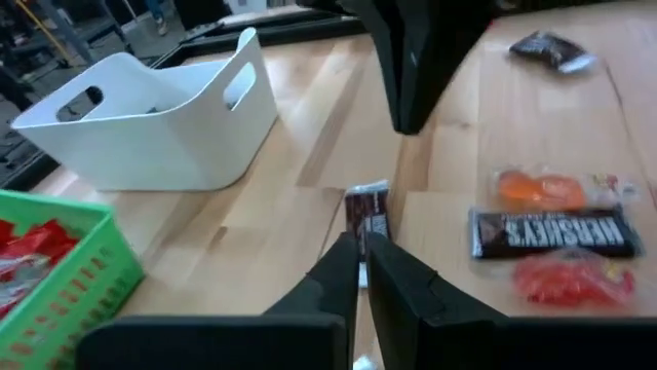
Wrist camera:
Q: What is the direct line distance between pixel (93, 310) and the dark-wrapped candy at (366, 210)?
A: Around 175 millimeters
Q: Let me know the depth of the dark-wrapped candy at (366, 210).
A: Around 217 millimeters
Q: Checking: how far is pixel (350, 61) from my camera right now?
A: Around 390 millimeters
Q: Depth estimate for pixel (450, 285), please.
A: Around 70 millimeters
Q: What's the length of the vector from pixel (350, 61) to pixel (27, 52)?
A: Around 4688 millimeters
